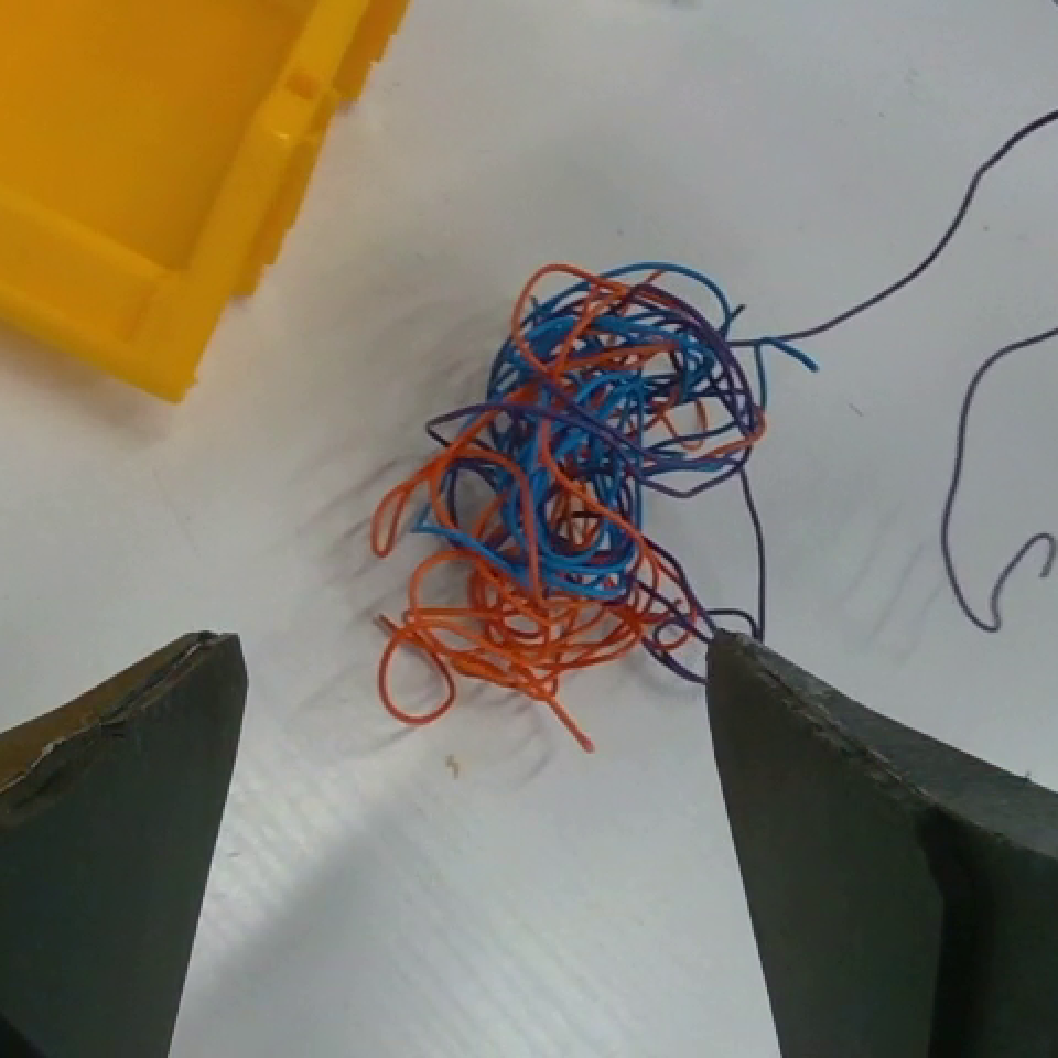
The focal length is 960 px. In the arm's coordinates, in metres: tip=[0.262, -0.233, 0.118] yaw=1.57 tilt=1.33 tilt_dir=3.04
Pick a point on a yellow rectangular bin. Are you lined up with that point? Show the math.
Yellow rectangular bin: at (49, 153)
Where the gripper would land, going straight down: (301, 772)
Offset right in the picture ~ -0.087 m
Offset up in the picture ~ 0.164 m
Picture right, in the arm's axes = (cos(yaw), sin(yaw)) = (cos(1.57), sin(1.57)) = (0.001, 1.000)
Picture up, in the arm's axes = (-sin(yaw), cos(yaw)) = (-1.000, 0.001)
Move = offset right * picture right + offset up * picture up = -0.087 * (0.001, 1.000) + 0.164 * (-1.000, 0.001) = (-0.164, -0.087) m
New position = tip + move = (0.262, -0.233) + (-0.164, -0.087) = (0.098, -0.320) m
Distance to move = sqrt((-0.164)**2 + (-0.087)**2) = 0.186 m
Lined up (within 0.02 m)? 0.186 >= 0.02, so no
